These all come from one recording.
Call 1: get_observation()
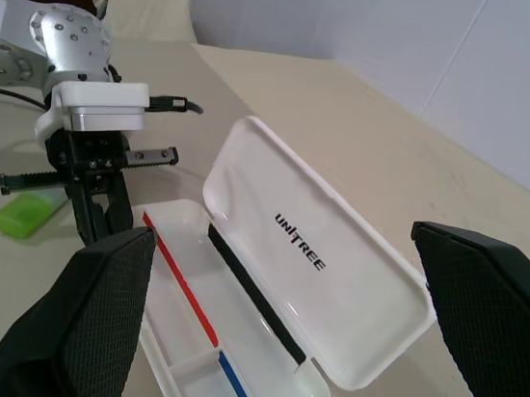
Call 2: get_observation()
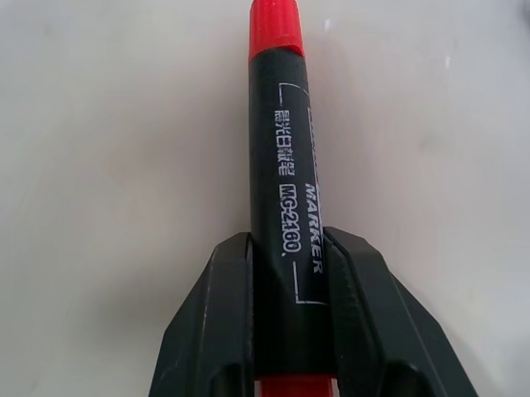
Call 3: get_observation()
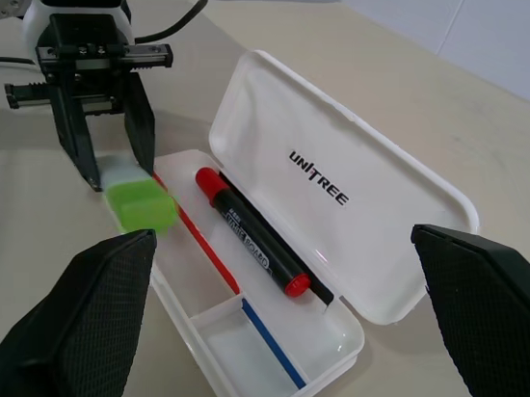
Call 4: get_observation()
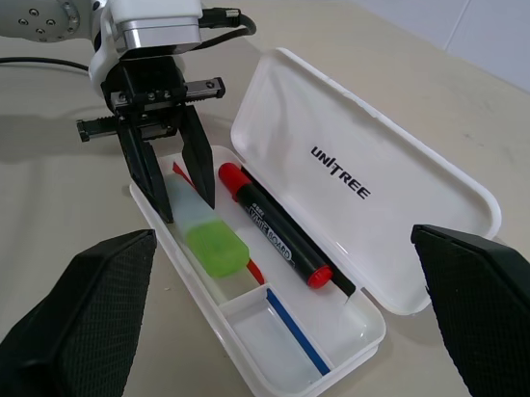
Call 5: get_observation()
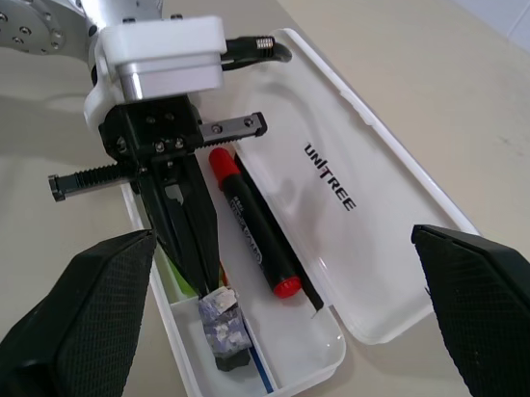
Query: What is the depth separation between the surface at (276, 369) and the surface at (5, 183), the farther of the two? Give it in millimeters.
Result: 44
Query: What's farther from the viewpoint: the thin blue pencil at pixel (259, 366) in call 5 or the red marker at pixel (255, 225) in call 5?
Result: red marker
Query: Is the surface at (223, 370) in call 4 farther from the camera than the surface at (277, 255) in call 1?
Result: no
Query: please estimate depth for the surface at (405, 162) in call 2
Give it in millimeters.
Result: 122
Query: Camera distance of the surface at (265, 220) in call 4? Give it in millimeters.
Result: 274
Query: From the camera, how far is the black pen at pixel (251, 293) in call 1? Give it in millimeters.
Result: 287
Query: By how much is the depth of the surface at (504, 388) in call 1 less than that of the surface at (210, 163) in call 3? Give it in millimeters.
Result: 252
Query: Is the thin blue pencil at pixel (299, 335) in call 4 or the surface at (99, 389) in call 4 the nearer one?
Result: surface at (99, 389) in call 4
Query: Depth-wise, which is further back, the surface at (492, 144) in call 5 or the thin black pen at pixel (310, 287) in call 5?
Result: surface at (492, 144) in call 5
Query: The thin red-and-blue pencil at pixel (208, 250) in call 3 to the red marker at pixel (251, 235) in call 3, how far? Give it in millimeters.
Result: 31
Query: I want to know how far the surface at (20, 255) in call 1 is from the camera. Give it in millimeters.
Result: 262
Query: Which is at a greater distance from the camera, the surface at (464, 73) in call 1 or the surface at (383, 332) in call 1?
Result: surface at (464, 73) in call 1
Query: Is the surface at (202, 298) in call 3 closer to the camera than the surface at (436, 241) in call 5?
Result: no
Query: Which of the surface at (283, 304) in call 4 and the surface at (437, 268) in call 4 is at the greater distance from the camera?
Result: surface at (283, 304) in call 4
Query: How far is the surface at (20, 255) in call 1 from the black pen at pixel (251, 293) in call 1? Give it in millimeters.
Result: 168
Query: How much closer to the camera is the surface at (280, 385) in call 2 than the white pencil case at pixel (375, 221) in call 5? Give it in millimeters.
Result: 139
